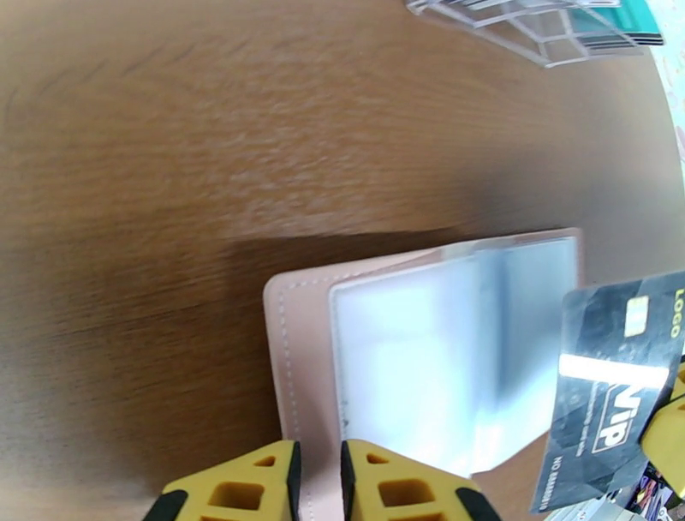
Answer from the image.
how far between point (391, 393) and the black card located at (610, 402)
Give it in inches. 2.9 inches or so.
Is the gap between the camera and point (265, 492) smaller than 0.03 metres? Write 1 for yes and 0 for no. 0
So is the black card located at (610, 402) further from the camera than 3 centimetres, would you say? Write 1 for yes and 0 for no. 1
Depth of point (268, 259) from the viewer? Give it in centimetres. 9.5 centimetres, roughly.
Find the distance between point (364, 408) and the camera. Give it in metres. The camera is 0.105 metres from point (364, 408).
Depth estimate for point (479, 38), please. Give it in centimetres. 11.8 centimetres, roughly.
